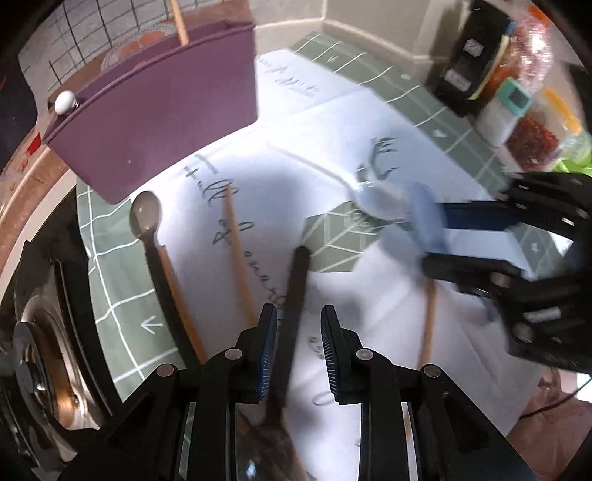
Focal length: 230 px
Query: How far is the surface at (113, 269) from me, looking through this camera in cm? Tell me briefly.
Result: Somewhere near 13.4 cm.
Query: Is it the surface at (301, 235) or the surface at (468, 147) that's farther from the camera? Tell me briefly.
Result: Probably the surface at (468, 147).
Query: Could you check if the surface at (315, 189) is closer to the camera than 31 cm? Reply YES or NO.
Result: YES
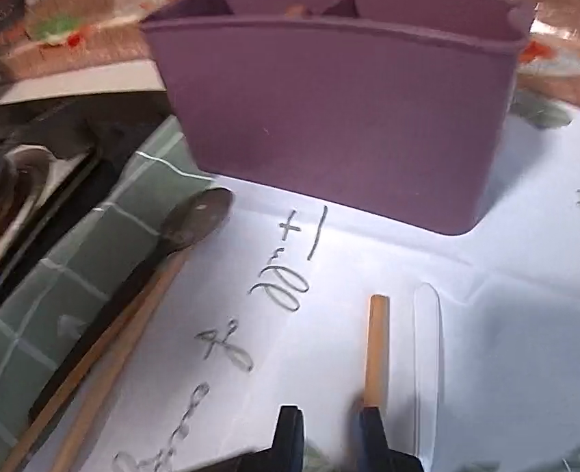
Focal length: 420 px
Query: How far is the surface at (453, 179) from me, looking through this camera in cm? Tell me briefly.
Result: Somewhere near 17.7 cm.
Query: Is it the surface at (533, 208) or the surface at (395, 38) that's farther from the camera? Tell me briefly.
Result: Probably the surface at (533, 208).
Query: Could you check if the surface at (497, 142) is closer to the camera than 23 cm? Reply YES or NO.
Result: YES
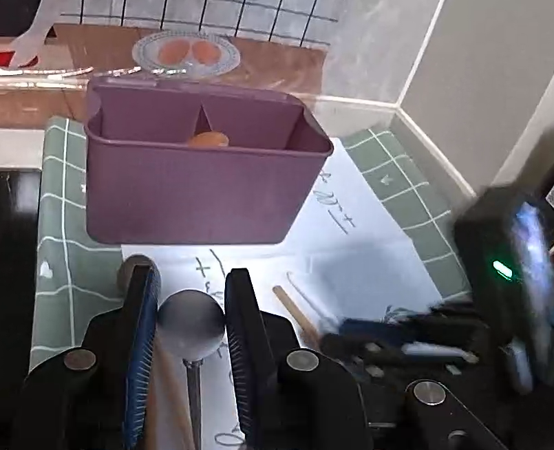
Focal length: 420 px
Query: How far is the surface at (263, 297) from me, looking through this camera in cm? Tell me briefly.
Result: Somewhere near 34.4 cm.
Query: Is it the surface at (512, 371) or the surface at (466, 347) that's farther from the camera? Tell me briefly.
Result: Probably the surface at (466, 347).
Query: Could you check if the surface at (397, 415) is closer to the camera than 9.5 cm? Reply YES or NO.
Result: YES
